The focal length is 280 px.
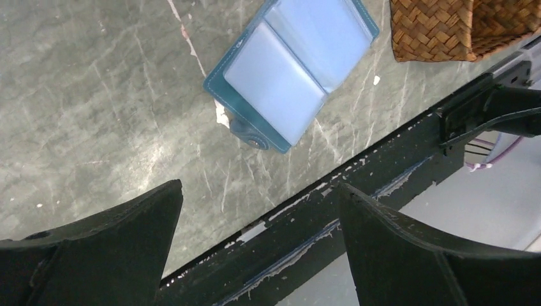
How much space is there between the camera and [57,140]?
18.8 cm

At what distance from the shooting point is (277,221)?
30.0cm

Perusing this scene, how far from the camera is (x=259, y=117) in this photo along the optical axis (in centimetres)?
24.0

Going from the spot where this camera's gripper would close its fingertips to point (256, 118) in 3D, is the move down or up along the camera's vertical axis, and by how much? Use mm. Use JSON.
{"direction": "up", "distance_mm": 49}

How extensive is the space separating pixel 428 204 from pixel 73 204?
45.1cm

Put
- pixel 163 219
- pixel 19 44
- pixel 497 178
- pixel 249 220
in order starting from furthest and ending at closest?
pixel 497 178 > pixel 249 220 > pixel 19 44 > pixel 163 219

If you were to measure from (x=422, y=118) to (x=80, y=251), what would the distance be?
1.270ft

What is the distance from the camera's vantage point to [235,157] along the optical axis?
25.4 cm

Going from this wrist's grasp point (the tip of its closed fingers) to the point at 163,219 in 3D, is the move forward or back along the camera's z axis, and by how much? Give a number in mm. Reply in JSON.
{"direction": "back", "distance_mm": 26}

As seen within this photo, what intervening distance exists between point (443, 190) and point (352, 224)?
39.3 centimetres

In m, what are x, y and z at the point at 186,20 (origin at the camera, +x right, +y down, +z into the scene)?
(-0.061, -0.099, 0.201)

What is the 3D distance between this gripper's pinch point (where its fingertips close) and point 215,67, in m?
0.113

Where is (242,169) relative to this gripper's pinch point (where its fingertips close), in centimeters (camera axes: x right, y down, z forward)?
(-1.9, -0.4, 11.2)

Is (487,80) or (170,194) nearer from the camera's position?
(170,194)

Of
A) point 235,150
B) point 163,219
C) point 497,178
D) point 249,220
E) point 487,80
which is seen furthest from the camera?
point 497,178

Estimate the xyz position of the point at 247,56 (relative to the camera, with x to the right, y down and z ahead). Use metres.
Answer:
(-0.017, -0.076, 0.212)

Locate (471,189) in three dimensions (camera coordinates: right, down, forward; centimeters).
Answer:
(35.1, 6.1, 47.5)

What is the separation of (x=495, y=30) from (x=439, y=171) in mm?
195

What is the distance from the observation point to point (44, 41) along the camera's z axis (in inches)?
6.68

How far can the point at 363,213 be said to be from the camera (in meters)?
0.107

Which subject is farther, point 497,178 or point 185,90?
point 497,178

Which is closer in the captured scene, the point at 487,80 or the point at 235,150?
the point at 235,150

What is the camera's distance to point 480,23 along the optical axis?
309 mm

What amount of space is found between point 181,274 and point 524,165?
662 millimetres

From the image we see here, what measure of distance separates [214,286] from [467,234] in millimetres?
501

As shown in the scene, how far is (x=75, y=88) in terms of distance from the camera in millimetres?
184

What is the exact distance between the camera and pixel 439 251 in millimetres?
61
